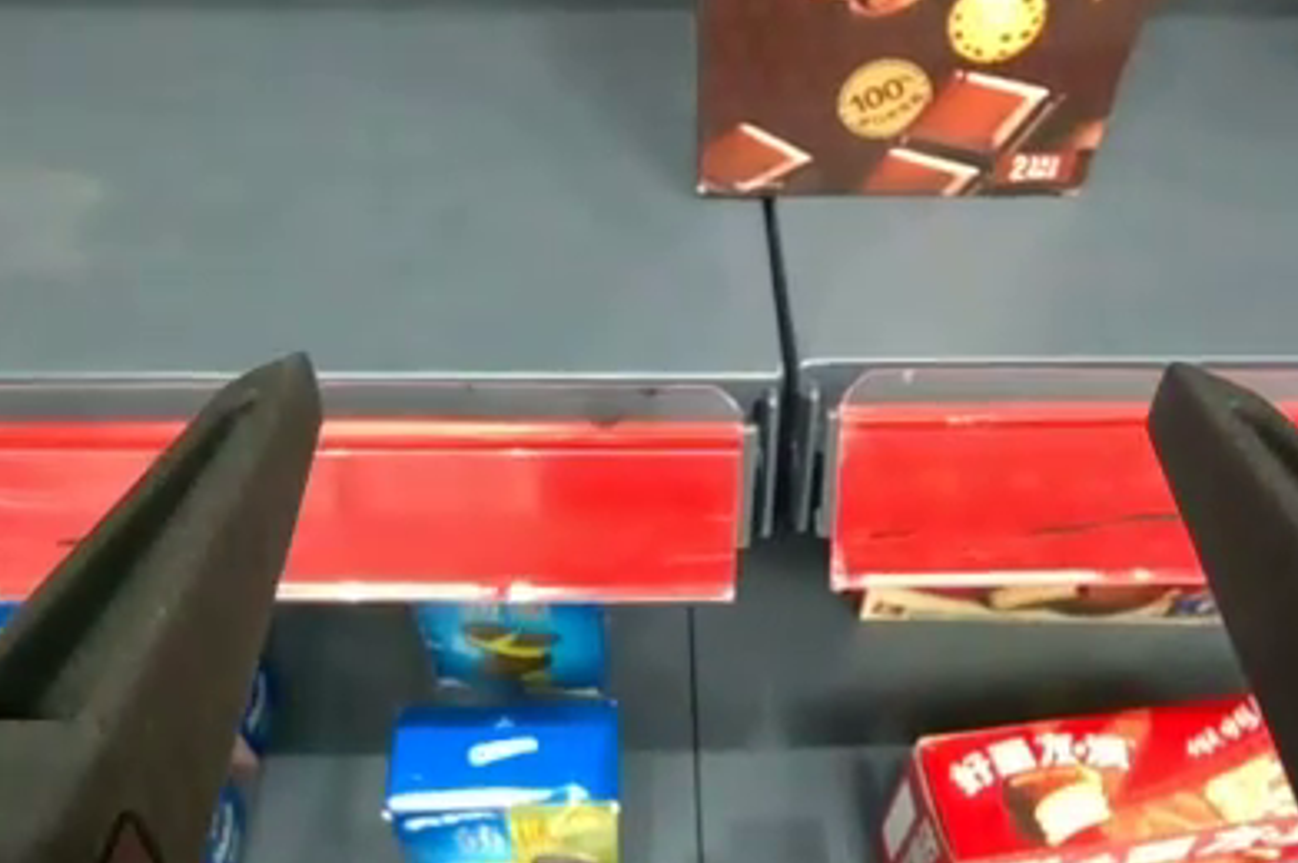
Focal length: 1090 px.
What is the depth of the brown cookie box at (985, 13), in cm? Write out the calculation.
True size ≈ 8.8 cm
Edge pixels: (698, 13), (1146, 13)
Size in the image = 1146 − 698 = 448 px
Distance = focal length × true size / size in the image = 1090 × 8.8 / 448 = 21.4 cm
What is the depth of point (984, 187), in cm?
24.4
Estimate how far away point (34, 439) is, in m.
0.207
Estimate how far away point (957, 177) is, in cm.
24.1
